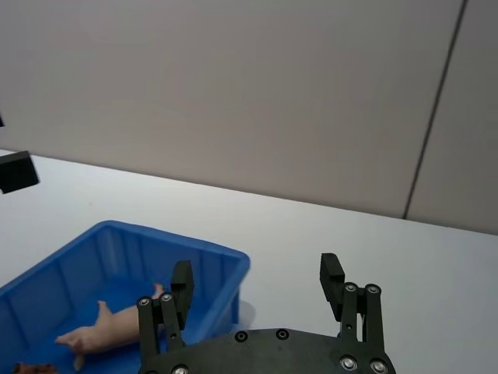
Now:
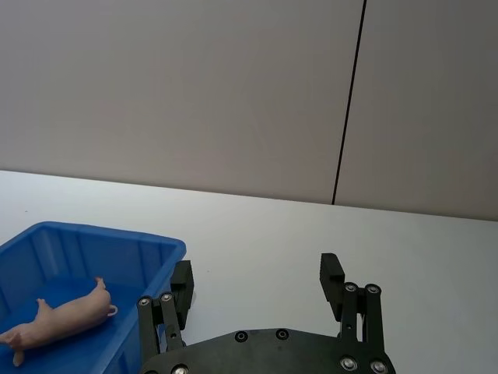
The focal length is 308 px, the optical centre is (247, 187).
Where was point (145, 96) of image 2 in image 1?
[209, 93]
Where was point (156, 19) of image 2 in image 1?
[225, 13]
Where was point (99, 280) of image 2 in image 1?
[157, 286]
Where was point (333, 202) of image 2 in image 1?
[404, 217]
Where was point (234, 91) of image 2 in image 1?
[303, 90]
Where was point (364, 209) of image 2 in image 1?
[444, 227]
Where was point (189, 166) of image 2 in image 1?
[249, 167]
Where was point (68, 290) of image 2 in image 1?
[127, 292]
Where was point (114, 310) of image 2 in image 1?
hidden
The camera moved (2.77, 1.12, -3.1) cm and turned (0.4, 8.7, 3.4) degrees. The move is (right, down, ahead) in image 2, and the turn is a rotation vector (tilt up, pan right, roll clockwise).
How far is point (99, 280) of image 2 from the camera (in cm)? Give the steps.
Same point in image 1: (157, 286)
Lens distortion: small
Without the rotation = (157, 286) rotated by (-0.4, -8.7, -3.4) degrees = (110, 301)
Parallax in y = 301 − 280 = 21 px
Pixels from centre = 301 − 187 = 114 px
Depth = (focal length × move down − pixels from centre × move ahead) ÷ parallax = (308 × 1.12 − 114 × (-3.1)) ÷ 21 = (344.96 − (-353.4)) ÷ 21 = 698.36 ÷ 21 = 33.3 cm
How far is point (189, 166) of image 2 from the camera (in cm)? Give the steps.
Same point in image 1: (249, 167)
Lens distortion: small
Without the rotation = (249, 167) rotated by (-0.4, -8.7, -3.4) degrees = (201, 170)
Parallax in x = 201 − 189 = 12 px
Pixels from centre = 201 − 247 = -46 px
Depth = (focal length × move right − pixels from centre × move ahead) ÷ parallax = (308 × 2.77 − (-46) × (-3.1)) ÷ 12 = (853.16 − 142.6) ÷ 12 = 710.56 ÷ 12 = 59.2 cm
